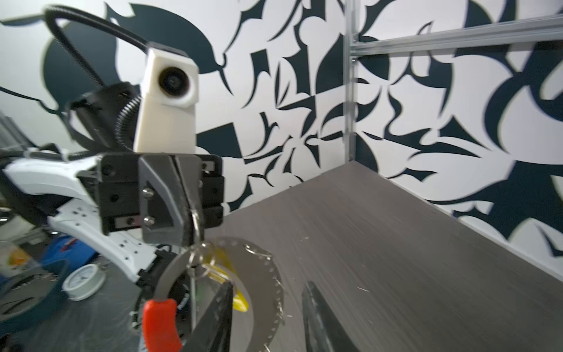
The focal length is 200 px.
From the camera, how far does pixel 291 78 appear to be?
2.273 ft

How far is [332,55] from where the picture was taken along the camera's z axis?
2.321 feet

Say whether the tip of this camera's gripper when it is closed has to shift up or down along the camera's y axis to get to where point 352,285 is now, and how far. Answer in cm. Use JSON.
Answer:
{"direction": "down", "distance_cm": 18.2}

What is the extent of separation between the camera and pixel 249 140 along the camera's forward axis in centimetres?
73.6

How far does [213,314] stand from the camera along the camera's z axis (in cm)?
7.1

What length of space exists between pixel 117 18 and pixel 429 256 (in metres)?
0.93

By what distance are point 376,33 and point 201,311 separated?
89.4cm

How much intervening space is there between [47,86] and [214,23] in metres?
0.45

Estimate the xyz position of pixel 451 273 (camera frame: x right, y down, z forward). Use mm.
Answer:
(403, 196, 431)

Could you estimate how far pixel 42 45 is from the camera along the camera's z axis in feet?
1.51

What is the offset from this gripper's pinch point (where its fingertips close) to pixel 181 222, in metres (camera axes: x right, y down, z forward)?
(-0.049, -0.027, 0.018)

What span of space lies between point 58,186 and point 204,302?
380 millimetres

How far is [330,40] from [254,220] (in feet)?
2.12

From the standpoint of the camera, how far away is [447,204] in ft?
1.88

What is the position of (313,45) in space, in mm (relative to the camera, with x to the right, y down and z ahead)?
(153, -424, 671)

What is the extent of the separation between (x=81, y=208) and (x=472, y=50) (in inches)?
34.53

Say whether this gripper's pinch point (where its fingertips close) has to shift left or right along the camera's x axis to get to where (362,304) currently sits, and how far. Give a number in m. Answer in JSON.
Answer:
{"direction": "right", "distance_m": 0.202}

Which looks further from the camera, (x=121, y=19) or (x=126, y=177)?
(x=121, y=19)

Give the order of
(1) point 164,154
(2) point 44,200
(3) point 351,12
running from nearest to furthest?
(1) point 164,154
(2) point 44,200
(3) point 351,12

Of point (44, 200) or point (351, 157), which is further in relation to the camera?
point (351, 157)

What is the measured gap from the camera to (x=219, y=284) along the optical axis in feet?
0.38

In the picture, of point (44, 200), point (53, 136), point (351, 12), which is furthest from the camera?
point (351, 12)

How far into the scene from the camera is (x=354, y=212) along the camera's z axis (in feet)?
2.06

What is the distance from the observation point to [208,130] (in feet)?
2.20

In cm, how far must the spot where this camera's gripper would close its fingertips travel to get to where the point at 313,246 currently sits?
49.9

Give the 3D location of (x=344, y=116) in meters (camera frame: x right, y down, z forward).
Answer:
(0.325, -0.245, 0.835)

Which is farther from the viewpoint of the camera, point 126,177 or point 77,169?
point 77,169
